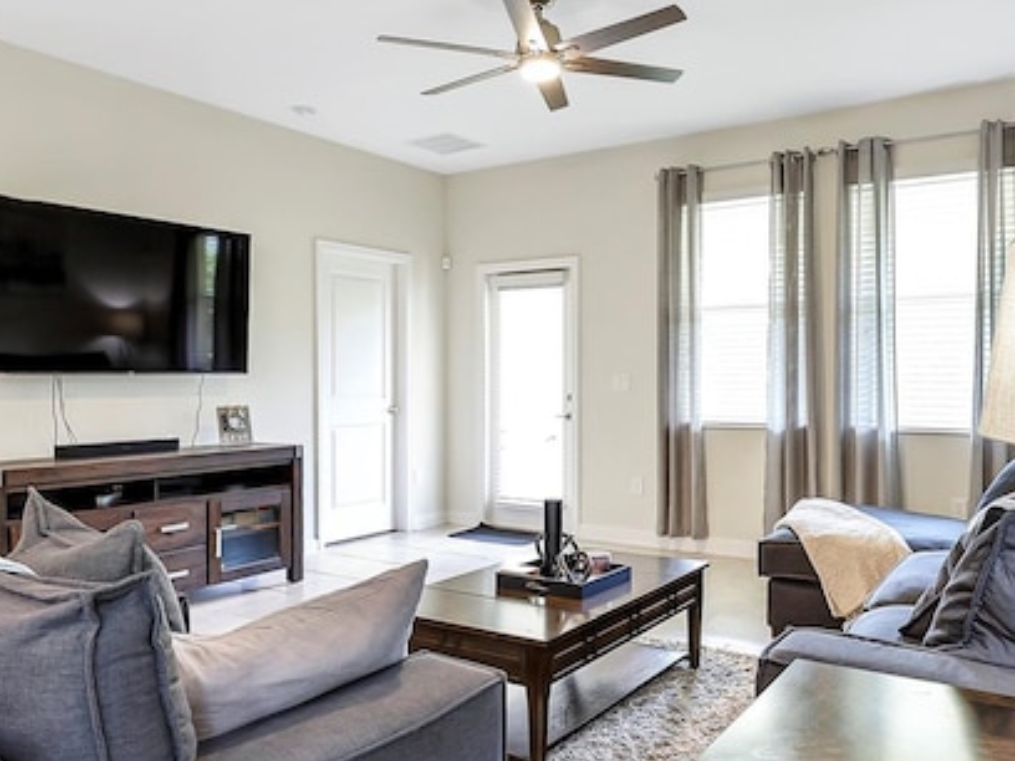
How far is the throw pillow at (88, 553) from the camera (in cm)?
138.5
